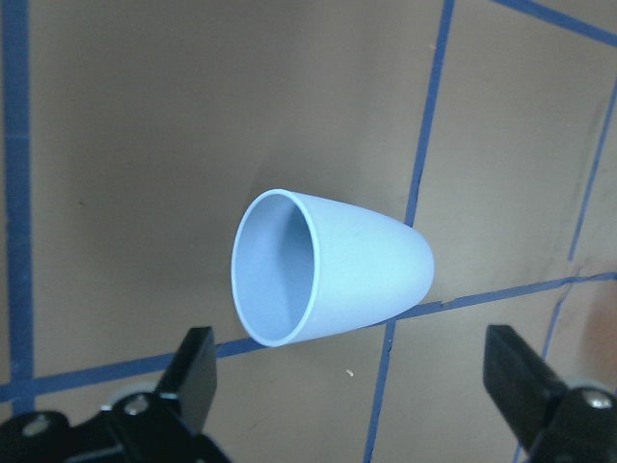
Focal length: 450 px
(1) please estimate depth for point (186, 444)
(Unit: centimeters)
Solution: 8.0cm
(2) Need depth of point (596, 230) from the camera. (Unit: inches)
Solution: 19.1in
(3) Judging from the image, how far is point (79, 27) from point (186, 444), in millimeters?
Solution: 188mm
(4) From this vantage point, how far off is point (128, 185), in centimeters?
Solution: 22.2cm
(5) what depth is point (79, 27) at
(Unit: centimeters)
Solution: 19.5cm
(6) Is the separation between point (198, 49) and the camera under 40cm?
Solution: yes
